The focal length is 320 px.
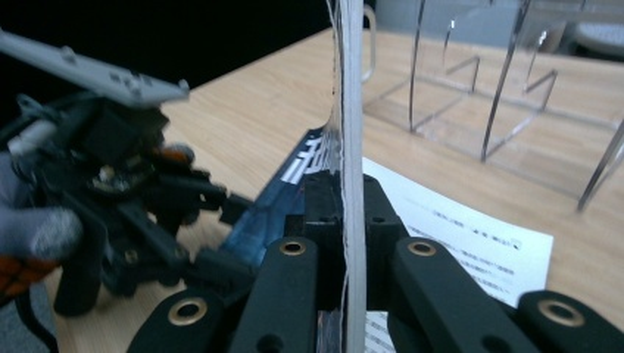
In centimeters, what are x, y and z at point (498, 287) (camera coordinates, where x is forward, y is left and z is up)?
(19.9, -11.7, -7.0)

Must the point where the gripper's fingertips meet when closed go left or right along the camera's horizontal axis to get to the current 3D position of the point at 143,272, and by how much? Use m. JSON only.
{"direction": "left", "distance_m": 0.086}

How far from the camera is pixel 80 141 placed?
0.161 metres

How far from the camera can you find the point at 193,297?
59 millimetres

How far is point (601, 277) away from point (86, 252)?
0.294 metres

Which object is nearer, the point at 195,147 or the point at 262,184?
the point at 262,184

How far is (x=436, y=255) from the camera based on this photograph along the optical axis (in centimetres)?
6.9

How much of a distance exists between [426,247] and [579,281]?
0.190 m

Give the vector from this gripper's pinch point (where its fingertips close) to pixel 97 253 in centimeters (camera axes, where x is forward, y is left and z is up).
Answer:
(4.5, 11.5, -3.2)

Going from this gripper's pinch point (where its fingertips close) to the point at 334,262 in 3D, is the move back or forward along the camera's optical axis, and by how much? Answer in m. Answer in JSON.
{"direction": "back", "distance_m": 0.034}

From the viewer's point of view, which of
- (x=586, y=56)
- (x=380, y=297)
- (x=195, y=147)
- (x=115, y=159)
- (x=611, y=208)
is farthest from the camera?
(x=586, y=56)

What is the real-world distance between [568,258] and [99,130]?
0.290 m

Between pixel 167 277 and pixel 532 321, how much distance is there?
0.148m

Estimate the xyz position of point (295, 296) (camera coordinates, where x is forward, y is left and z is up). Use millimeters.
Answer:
(56, 3, -21)

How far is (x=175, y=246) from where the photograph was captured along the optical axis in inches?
6.20

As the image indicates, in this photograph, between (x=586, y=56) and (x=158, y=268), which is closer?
(x=158, y=268)

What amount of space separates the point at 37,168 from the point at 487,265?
26.8 centimetres

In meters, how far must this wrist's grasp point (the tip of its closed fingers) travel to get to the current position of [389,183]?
0.182

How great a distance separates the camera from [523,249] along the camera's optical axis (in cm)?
21.7

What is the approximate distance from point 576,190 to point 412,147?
13.4cm

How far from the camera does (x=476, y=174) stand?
278 mm

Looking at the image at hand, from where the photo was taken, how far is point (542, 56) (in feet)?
1.395

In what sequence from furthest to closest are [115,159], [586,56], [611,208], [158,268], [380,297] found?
[586,56], [611,208], [115,159], [158,268], [380,297]

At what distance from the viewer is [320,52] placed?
566 mm

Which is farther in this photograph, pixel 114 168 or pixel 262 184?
pixel 262 184

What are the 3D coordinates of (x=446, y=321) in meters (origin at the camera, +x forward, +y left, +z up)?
(0.050, -0.021, -0.023)

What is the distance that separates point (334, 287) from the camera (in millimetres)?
79
